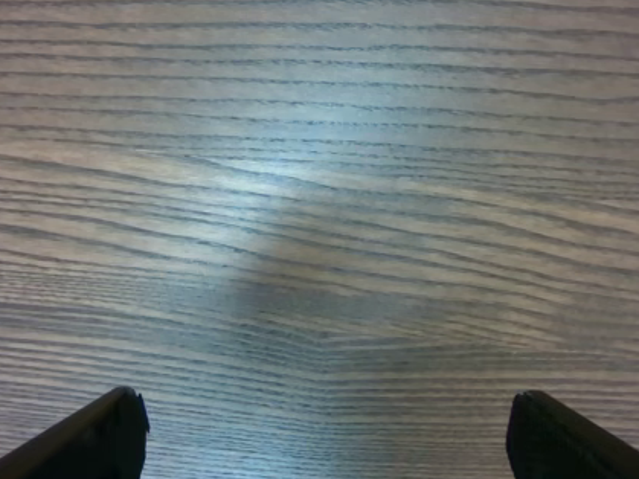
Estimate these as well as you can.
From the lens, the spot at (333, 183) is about 22cm away.
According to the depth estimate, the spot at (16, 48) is 21cm from the camera.
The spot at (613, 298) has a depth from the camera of 23cm.
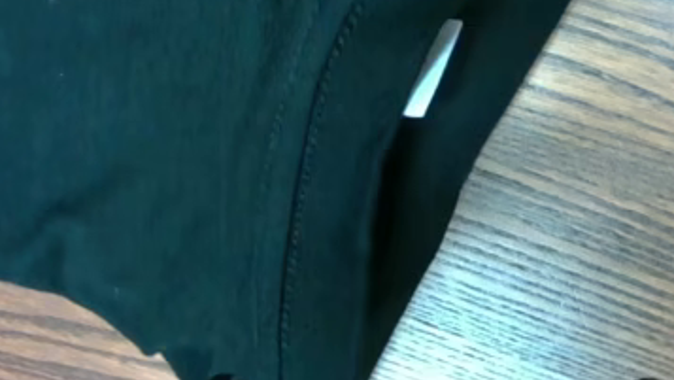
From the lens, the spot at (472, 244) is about 19cm away.
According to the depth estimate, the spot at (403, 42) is 17cm from the camera.
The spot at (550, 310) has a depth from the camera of 18cm.
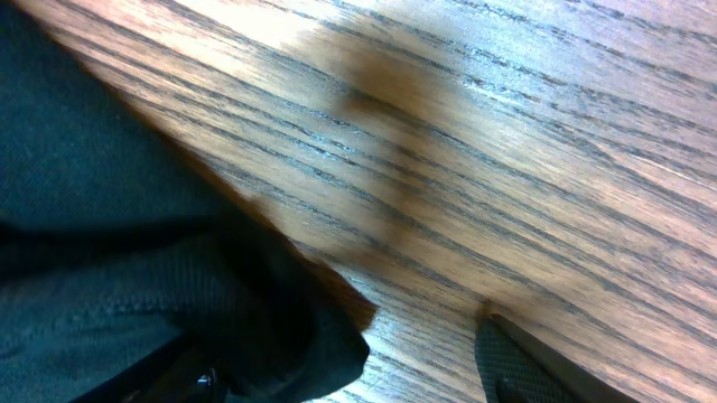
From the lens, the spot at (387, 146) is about 9cm away.
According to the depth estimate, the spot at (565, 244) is 9cm from the camera.
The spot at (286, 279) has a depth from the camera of 10cm.
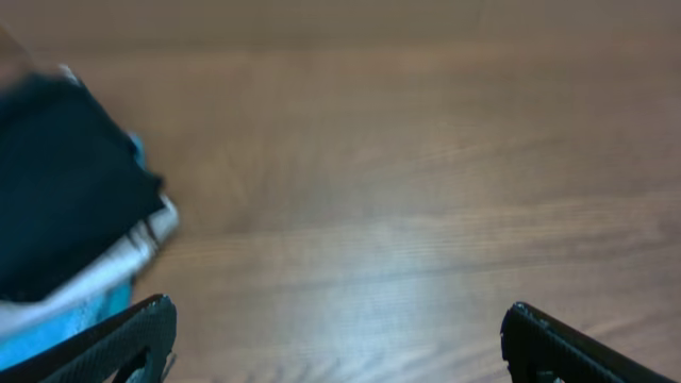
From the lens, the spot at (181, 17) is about 58cm away.
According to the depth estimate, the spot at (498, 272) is 44cm from the camera.
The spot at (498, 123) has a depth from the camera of 57cm.
